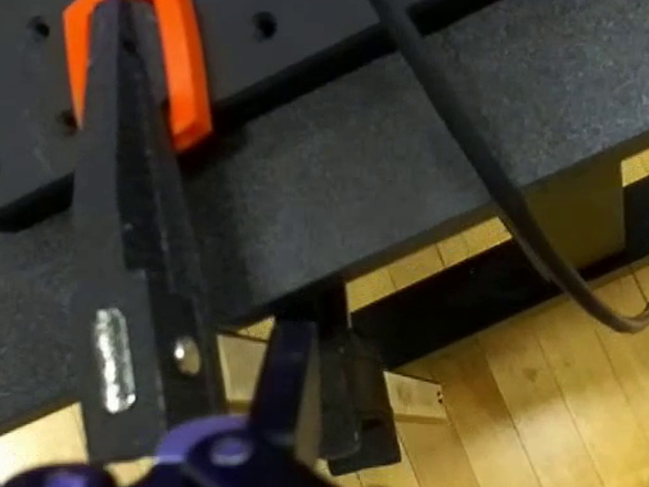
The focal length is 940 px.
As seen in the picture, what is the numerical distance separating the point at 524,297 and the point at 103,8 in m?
0.74

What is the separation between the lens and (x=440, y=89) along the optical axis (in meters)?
0.18

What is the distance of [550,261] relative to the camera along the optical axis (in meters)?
0.21

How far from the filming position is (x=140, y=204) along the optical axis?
18.4 cm

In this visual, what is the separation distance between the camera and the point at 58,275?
0.23 metres

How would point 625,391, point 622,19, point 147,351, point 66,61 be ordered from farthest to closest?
point 625,391 > point 66,61 > point 622,19 > point 147,351

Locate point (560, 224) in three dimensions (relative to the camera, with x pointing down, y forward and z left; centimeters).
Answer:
(-1.3, 61.5, -15.8)

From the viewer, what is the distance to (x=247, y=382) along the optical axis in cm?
21.3

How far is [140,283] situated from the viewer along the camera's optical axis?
0.17 m

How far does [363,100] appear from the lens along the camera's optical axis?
0.703 feet

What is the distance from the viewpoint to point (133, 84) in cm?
19.8

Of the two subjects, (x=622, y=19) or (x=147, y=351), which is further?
(x=622, y=19)

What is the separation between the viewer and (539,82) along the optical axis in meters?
0.20

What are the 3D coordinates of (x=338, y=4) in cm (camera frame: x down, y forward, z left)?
(-5.2, 20.6, -0.3)

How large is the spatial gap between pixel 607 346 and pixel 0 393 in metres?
0.80

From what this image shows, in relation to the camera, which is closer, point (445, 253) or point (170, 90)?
point (170, 90)

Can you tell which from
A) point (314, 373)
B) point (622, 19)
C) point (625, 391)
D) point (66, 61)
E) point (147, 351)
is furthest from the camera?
point (625, 391)

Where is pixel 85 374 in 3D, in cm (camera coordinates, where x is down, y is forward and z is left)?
(2.4, 17.2, 4.3)

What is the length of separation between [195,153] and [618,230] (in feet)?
1.94

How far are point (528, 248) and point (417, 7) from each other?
2.33 inches

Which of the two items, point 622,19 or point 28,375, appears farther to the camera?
point 28,375

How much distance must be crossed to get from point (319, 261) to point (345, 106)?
0.04 m
